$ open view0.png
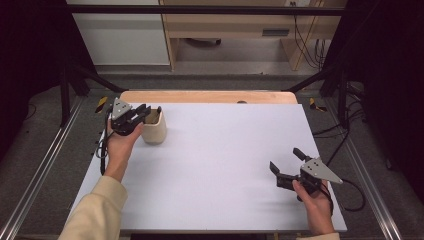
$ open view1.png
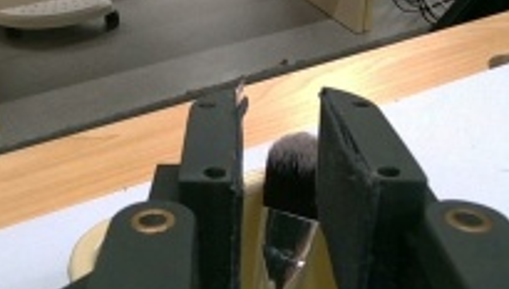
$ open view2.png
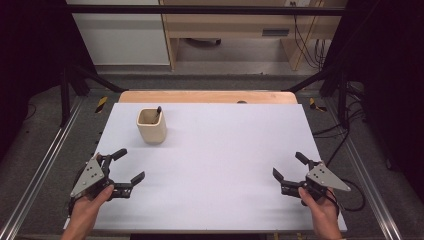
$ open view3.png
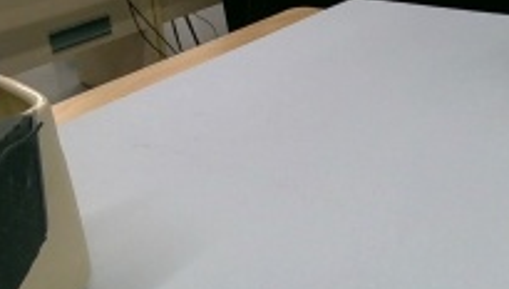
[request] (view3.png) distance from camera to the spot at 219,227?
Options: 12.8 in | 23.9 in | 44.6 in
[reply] 12.8 in
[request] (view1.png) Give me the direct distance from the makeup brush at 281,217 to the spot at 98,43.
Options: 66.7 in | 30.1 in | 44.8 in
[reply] 66.7 in
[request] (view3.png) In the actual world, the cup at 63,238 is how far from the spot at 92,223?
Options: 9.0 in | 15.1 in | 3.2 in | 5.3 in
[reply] 3.2 in
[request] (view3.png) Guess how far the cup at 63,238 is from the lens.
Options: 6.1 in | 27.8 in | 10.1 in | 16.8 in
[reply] 10.1 in
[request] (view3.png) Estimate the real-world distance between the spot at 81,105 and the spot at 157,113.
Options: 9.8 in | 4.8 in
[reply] 4.8 in
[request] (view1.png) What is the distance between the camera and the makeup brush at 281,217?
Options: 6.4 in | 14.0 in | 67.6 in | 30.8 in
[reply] 6.4 in
